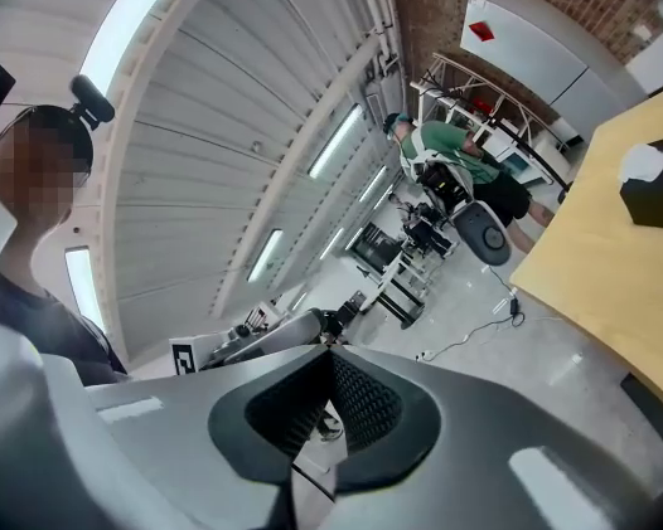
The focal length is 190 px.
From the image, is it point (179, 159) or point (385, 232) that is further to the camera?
point (385, 232)

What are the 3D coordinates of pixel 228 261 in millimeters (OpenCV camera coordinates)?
(-1778, -46, 3080)

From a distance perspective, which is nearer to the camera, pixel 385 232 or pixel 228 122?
pixel 228 122

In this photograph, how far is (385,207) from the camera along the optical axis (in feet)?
16.35

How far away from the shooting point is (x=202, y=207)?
1.92 meters

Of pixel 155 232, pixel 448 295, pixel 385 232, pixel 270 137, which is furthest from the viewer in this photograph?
pixel 385 232

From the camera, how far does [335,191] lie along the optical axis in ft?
14.18

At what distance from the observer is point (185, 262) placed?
227.5 centimetres

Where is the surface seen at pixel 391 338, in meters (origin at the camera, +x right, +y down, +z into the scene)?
(1.036, 1.282, 3.179)

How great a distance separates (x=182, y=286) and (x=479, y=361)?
365.7 cm

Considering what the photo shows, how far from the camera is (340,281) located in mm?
5229

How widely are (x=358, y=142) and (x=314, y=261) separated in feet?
10.78

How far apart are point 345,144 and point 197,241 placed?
10.041 feet

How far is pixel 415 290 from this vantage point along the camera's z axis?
12.734 ft

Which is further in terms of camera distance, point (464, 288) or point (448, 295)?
point (448, 295)

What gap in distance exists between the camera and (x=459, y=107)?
150.6 cm

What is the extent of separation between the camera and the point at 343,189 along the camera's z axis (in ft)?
14.81

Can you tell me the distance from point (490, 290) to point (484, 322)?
1.379 feet

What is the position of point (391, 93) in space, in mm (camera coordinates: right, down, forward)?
(1036, -2896, 2453)

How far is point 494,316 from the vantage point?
4.322 feet

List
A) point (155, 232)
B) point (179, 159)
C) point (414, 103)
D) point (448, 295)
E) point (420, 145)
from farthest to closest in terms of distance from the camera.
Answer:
point (414, 103) → point (448, 295) → point (155, 232) → point (179, 159) → point (420, 145)

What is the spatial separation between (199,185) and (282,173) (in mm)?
1132

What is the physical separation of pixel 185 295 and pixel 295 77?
3.47 m
